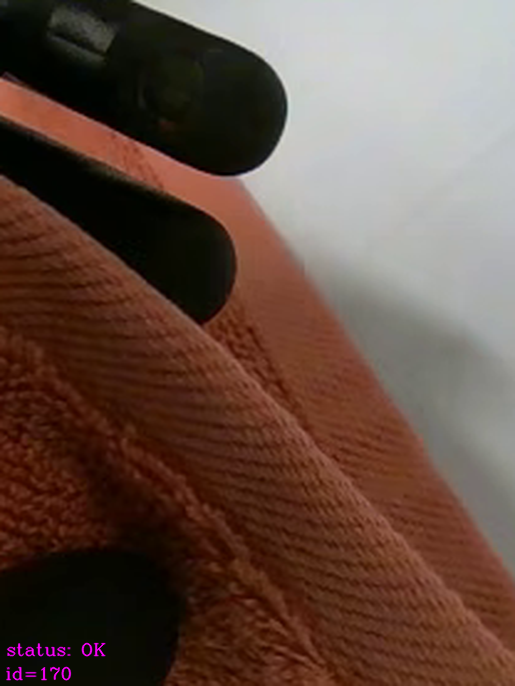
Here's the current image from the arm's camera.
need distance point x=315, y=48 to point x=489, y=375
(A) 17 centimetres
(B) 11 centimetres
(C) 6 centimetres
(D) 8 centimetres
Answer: (B) 11 centimetres
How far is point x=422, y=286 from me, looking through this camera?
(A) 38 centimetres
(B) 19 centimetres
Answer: (B) 19 centimetres
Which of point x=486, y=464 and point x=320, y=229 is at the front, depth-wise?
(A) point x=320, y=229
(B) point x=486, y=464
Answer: (B) point x=486, y=464
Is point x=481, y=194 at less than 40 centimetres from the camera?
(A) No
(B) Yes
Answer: (B) Yes
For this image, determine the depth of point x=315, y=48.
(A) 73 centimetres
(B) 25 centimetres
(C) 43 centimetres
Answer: (B) 25 centimetres
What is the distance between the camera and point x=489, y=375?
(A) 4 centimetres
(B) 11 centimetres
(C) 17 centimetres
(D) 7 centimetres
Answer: (C) 17 centimetres
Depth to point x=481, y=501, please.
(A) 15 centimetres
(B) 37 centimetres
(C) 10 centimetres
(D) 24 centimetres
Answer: (A) 15 centimetres
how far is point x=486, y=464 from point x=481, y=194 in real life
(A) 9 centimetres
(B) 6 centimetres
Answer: (B) 6 centimetres
